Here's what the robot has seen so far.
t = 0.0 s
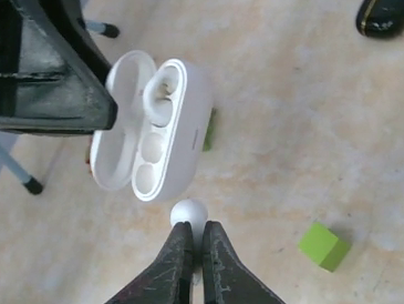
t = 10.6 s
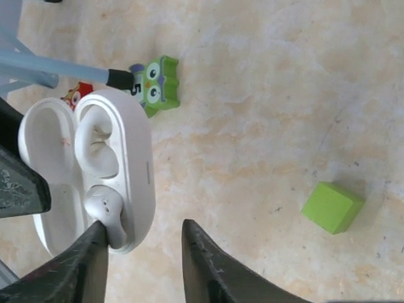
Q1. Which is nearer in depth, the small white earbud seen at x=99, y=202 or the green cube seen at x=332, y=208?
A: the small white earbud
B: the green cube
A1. A

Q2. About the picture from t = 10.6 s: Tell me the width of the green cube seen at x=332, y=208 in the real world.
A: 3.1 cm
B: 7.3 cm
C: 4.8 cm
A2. A

